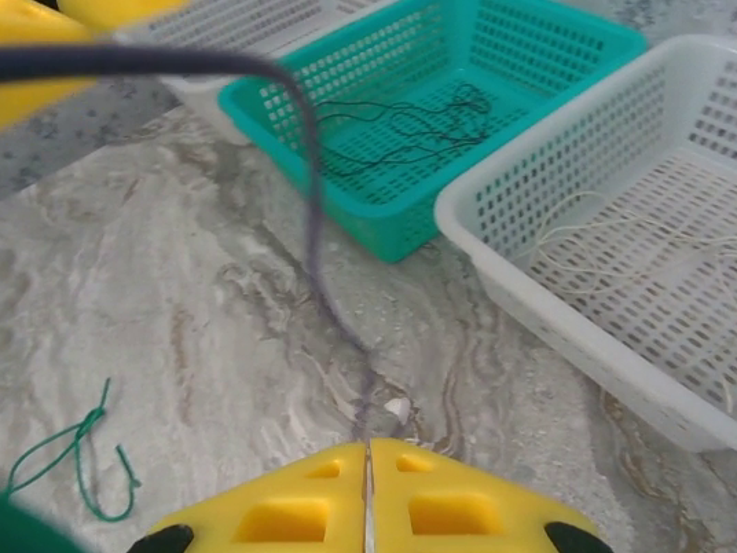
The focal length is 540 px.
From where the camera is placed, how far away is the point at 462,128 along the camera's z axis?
0.602 metres

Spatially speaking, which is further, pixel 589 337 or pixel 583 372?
pixel 583 372

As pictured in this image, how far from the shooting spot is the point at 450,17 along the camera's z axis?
2.102ft

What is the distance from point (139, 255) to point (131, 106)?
30.7 cm

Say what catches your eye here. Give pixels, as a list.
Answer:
- dark cable [312,213]

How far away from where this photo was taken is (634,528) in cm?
33.7

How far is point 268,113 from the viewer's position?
0.558 m

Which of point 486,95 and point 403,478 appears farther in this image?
point 486,95

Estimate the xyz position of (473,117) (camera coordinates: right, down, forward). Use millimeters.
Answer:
(121, -183, 613)

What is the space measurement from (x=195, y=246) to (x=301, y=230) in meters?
0.109

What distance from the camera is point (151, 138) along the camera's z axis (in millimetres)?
672

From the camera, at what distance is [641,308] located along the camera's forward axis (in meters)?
0.428

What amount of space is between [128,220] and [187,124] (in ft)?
0.570

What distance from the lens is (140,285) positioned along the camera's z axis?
20.24 inches

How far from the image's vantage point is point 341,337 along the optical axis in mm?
451

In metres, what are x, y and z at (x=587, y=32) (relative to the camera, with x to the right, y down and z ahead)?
(0.222, -0.247, 0.536)

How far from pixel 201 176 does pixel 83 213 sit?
136 millimetres

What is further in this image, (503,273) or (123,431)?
(123,431)
